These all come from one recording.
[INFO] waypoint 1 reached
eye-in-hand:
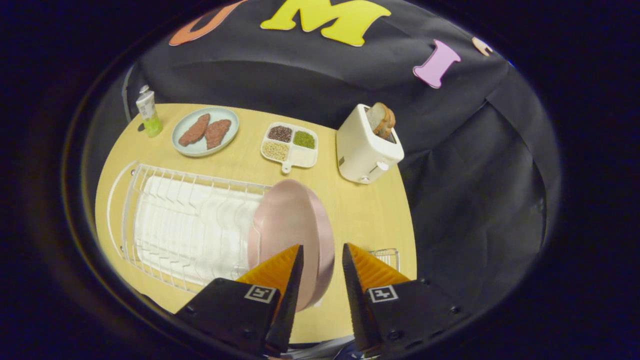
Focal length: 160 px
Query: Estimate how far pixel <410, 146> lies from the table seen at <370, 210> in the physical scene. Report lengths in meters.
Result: 0.564
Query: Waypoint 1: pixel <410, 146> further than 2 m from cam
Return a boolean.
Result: False
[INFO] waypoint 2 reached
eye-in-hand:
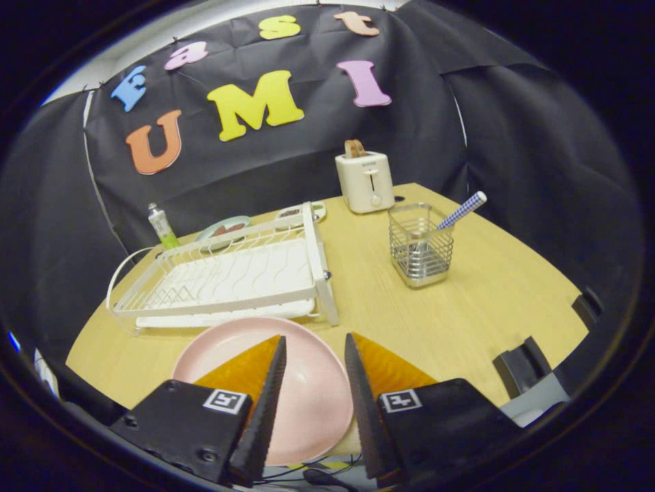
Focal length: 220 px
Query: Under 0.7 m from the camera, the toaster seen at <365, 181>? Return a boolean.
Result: True
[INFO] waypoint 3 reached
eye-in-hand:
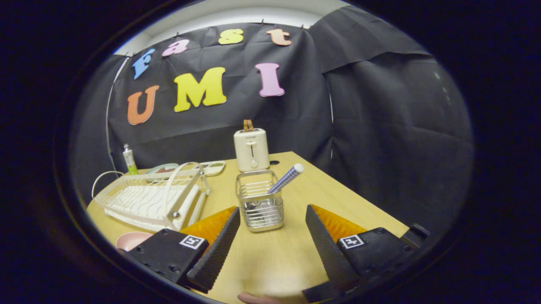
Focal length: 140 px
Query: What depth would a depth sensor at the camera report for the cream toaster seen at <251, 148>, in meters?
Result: 0.472
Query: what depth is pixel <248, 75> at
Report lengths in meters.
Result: 0.693
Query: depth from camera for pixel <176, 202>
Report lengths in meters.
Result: 0.169
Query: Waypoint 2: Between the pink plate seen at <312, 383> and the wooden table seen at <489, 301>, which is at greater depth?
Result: wooden table
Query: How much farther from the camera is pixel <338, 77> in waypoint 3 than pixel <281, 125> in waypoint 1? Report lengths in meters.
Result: 0.183
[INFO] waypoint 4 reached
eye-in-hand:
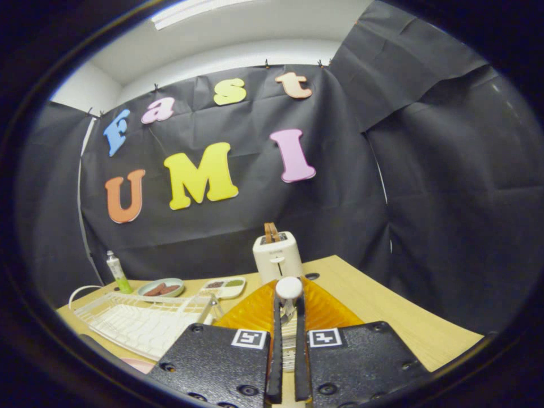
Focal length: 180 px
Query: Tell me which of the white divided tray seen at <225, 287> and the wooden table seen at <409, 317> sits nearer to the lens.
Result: wooden table
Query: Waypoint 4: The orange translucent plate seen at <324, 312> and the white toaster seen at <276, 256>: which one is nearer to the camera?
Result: orange translucent plate
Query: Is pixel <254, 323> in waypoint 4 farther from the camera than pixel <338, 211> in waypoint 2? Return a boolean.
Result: False
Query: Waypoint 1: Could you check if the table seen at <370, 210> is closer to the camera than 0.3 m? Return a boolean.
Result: False
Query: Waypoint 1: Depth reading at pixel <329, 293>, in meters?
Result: 0.293
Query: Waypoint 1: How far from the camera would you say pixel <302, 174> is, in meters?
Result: 0.442
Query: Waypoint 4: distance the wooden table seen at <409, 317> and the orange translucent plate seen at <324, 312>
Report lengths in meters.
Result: 0.286
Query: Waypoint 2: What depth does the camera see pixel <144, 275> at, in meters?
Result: 0.335
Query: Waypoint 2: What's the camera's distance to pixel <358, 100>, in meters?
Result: 0.665
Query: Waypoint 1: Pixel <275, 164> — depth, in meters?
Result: 0.423
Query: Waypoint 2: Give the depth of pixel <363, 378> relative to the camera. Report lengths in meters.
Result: 0.086
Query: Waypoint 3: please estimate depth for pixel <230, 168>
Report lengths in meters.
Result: 0.580
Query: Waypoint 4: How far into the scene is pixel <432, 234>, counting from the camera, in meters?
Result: 0.503
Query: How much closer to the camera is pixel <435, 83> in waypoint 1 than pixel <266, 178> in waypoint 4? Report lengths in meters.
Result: 0.409
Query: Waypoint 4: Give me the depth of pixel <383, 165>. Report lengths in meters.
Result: 0.749
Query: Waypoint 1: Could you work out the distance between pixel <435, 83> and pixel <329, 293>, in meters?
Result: 0.889
